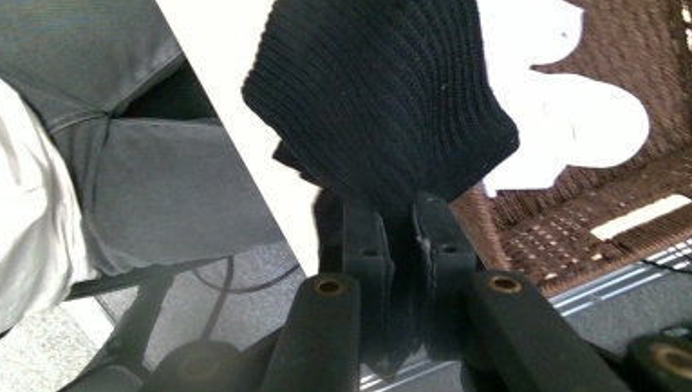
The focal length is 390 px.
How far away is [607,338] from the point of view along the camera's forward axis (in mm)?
1240

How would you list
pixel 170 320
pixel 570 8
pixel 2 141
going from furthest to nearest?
pixel 170 320, pixel 2 141, pixel 570 8

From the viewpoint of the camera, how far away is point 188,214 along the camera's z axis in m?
0.471

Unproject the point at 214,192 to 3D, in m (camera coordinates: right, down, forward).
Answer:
(-0.156, -0.004, 0.470)

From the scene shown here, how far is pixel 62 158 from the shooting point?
444 mm

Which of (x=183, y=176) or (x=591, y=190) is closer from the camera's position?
(x=591, y=190)

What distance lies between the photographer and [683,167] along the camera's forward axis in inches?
13.63

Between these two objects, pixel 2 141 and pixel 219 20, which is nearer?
pixel 219 20

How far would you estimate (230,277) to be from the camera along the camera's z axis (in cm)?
109.2

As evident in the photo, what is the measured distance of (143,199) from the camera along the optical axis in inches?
18.29

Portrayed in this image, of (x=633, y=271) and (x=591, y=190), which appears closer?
(x=591, y=190)

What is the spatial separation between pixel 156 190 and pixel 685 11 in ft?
1.834

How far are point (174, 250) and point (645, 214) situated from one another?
49.3 centimetres

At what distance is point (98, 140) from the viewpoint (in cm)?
47.7

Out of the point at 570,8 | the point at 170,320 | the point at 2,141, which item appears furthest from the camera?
the point at 170,320

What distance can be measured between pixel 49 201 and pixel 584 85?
555mm

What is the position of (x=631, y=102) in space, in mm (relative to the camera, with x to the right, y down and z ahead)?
(266, -88, 357)

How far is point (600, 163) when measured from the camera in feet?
1.231

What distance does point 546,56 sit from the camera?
35.1cm

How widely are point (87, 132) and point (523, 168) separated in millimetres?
487

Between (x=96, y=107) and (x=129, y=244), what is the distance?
175 mm

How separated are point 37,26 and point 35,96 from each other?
73 mm

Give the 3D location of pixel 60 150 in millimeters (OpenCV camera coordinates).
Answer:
(-320, -51, 448)
